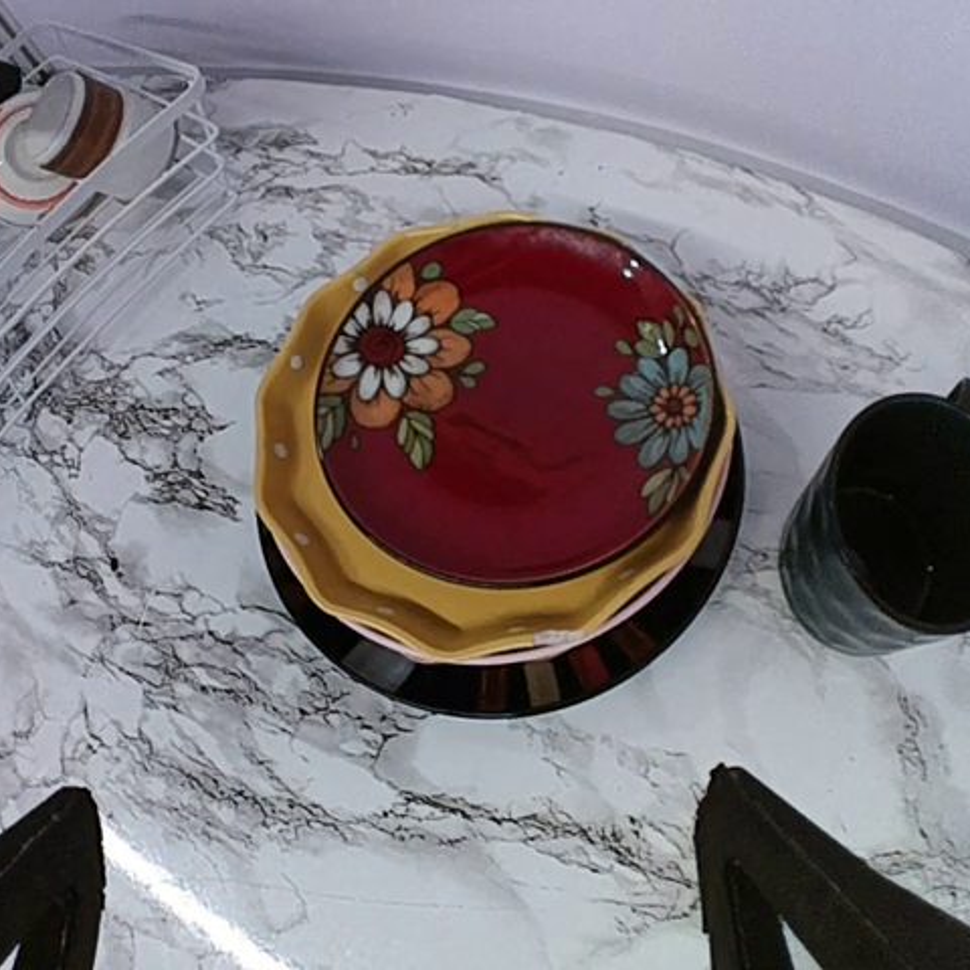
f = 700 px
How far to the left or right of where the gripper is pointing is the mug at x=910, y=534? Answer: right by 23.5 cm
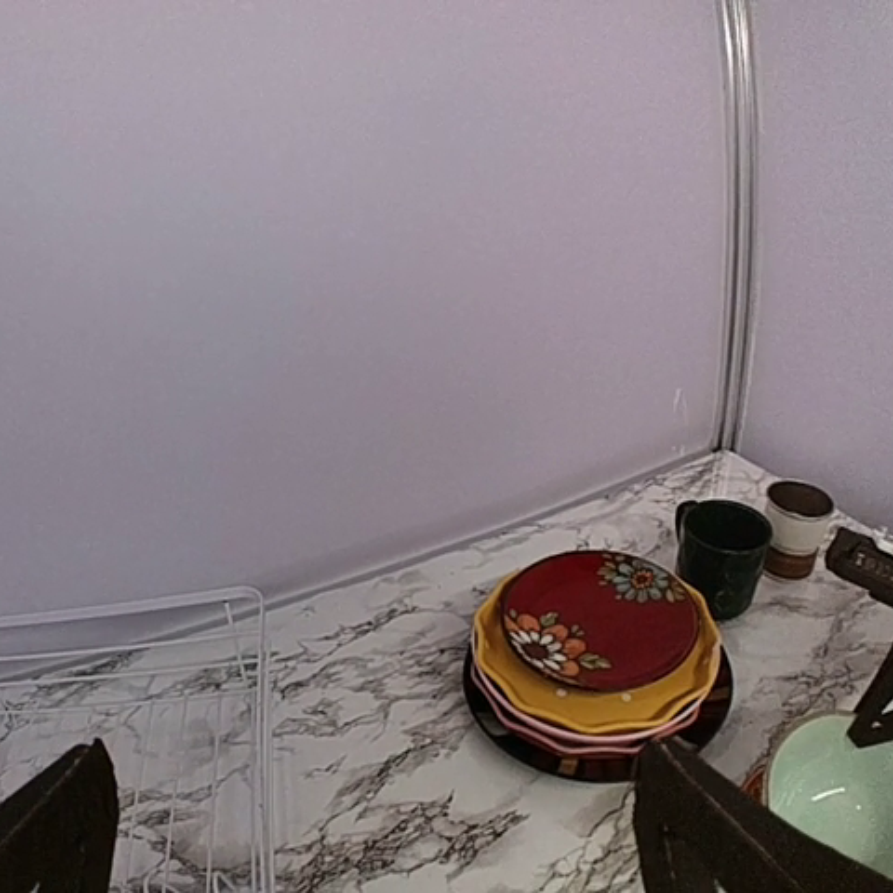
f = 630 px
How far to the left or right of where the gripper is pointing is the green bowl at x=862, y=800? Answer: right by 30.1 cm
